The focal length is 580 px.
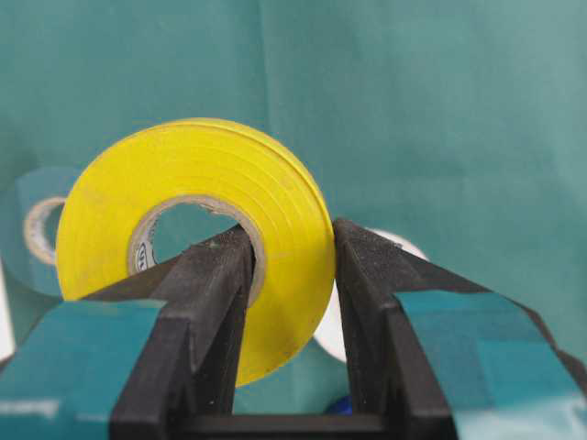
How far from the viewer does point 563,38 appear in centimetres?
33.9

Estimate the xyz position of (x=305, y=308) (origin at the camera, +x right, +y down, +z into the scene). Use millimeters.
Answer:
(5, 24, 152)

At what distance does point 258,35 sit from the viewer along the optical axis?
0.33 metres

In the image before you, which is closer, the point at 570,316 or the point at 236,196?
the point at 236,196

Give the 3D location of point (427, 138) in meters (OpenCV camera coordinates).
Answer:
(0.084, -0.045, 0.342)

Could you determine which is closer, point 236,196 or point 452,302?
point 452,302

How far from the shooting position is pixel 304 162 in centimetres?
34.1

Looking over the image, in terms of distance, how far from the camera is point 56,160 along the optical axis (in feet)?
1.10

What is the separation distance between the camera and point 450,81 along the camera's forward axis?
1.114ft

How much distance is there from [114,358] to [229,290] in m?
0.04

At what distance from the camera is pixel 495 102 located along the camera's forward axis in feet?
1.12

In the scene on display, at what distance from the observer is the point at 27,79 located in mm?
332

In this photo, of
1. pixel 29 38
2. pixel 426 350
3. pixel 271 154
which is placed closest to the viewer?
pixel 426 350

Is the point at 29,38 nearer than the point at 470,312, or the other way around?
the point at 470,312

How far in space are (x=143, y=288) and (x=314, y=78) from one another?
251 millimetres

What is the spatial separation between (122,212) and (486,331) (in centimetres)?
9.3

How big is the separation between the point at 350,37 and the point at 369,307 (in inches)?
10.39

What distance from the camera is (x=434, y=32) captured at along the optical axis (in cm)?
33.7

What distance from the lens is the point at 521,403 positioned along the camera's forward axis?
0.07 m

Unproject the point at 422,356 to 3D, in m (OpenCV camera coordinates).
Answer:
(0.018, 0.019, 0.078)

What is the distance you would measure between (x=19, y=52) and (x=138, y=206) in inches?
9.39

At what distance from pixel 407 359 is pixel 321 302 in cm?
7.4

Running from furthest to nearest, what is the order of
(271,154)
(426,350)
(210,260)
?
(271,154)
(210,260)
(426,350)
